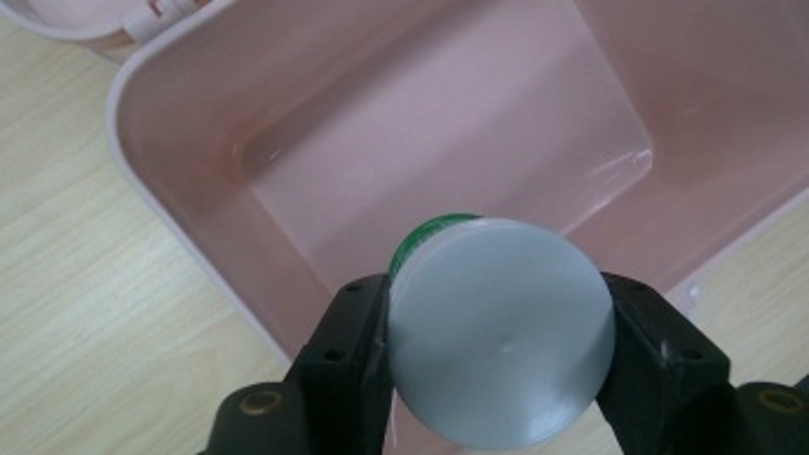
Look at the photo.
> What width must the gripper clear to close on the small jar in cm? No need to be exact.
4 centimeters
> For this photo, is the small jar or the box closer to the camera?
the small jar
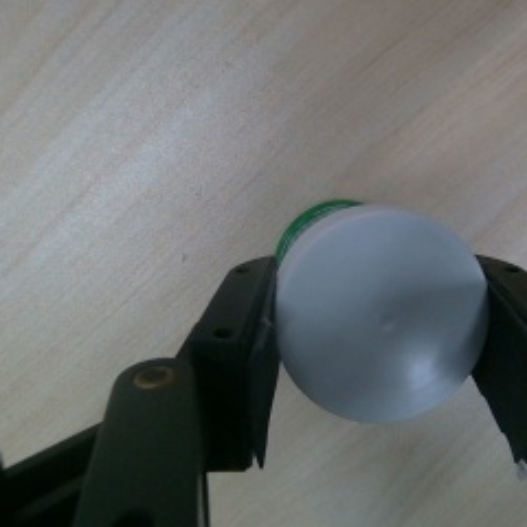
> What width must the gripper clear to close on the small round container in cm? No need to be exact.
4 centimeters
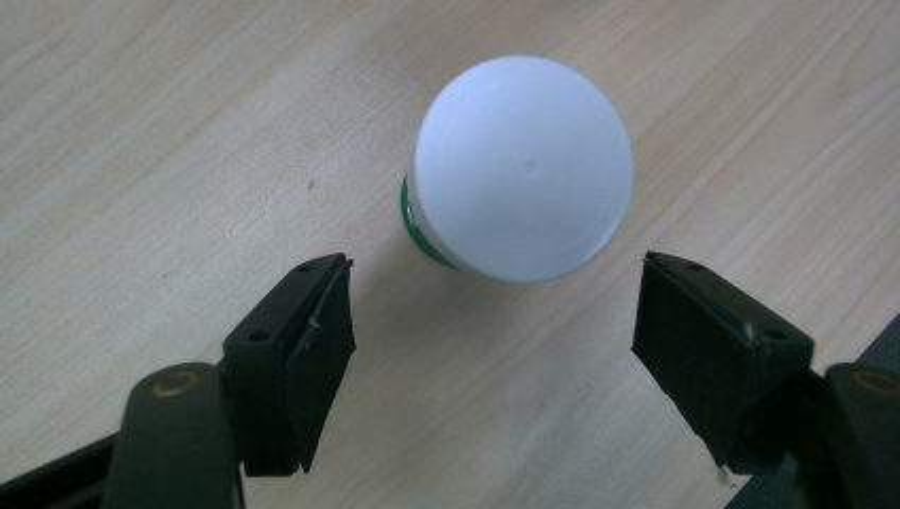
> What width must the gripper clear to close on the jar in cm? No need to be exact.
4 centimeters
